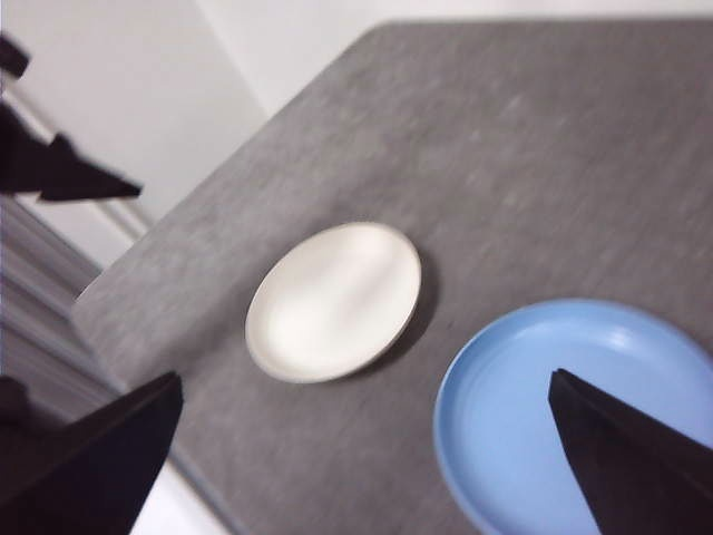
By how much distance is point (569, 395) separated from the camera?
111 millimetres

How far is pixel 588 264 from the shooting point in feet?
1.495

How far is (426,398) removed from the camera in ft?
1.428

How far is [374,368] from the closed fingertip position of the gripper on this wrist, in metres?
0.360

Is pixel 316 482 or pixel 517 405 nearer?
pixel 517 405

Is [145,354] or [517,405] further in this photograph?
[145,354]

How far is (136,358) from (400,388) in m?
0.360

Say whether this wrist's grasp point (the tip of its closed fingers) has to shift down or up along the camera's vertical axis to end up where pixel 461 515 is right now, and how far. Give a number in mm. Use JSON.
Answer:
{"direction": "down", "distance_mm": 152}

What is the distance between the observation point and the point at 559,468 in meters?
0.358

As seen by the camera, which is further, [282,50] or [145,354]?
[282,50]

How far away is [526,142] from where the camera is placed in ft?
1.939

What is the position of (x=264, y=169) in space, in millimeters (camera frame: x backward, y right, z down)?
(-790, -159, -151)

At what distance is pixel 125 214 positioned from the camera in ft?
4.700

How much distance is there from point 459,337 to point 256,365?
22.3 cm

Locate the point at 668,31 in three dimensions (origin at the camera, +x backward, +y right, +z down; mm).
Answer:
(-616, 372, -287)

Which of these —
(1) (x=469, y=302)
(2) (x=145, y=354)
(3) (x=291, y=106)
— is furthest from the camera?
(3) (x=291, y=106)

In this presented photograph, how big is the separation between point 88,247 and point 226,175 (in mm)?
789

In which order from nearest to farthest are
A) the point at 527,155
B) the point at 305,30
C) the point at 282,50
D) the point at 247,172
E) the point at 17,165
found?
the point at 17,165 < the point at 527,155 < the point at 247,172 < the point at 305,30 < the point at 282,50

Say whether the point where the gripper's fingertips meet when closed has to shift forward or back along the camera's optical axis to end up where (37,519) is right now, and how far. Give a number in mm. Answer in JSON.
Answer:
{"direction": "back", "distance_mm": 47}

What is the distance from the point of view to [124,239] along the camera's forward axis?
1456mm

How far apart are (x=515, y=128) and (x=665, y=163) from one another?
17.8 centimetres

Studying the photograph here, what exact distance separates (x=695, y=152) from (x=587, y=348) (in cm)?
24.3

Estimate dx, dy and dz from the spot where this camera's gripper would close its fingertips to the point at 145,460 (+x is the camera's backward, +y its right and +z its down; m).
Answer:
(0.017, -0.047, 0.011)

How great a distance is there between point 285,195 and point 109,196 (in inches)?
14.51

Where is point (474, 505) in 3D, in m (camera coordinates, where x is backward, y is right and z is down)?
(-0.351, 0.076, 0.167)

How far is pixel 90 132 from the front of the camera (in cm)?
129.1

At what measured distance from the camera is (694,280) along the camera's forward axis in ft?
1.344
